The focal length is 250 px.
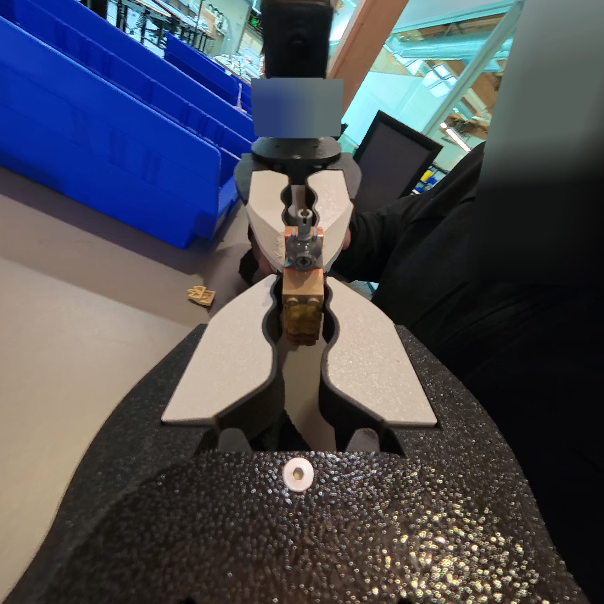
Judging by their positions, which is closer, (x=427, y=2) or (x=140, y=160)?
(x=140, y=160)

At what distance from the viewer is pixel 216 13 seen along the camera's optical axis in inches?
173.21

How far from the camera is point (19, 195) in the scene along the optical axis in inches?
7.54

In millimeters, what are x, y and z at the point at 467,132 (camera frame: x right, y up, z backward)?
(2793, 2862, -4281)

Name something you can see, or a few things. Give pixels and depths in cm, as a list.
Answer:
- small lego assembly [303,284]: 10.9 cm

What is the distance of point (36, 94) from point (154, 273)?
0.129 m

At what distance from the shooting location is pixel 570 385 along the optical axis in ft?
0.539

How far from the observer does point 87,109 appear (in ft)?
0.548

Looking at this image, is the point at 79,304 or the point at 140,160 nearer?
the point at 79,304

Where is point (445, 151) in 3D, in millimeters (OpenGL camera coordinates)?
(2418, 2524, -4258)

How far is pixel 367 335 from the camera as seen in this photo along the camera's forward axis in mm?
88

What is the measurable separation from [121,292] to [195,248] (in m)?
0.092

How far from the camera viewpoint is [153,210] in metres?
0.215

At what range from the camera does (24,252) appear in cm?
16.3

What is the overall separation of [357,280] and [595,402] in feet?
0.918

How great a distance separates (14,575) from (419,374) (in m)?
0.150

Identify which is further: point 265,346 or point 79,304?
point 79,304

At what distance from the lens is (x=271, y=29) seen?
0.154m
